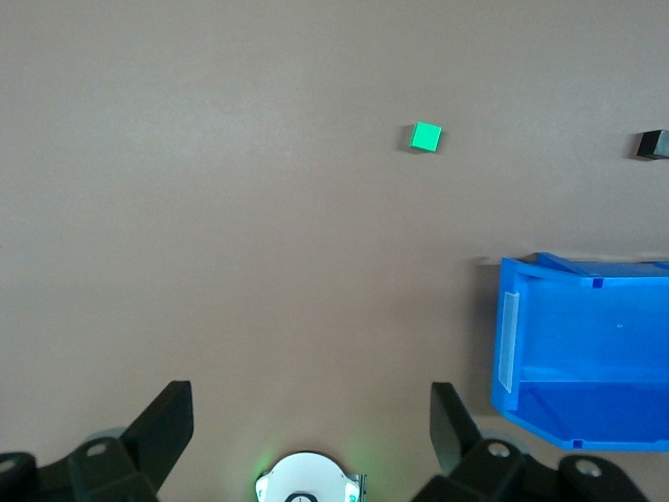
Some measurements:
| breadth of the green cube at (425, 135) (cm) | 3.8 |
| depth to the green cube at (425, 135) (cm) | 58.6 |
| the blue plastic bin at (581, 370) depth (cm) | 67.1 |
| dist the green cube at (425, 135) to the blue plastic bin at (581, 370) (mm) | 469 |
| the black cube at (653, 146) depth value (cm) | 57.7 |
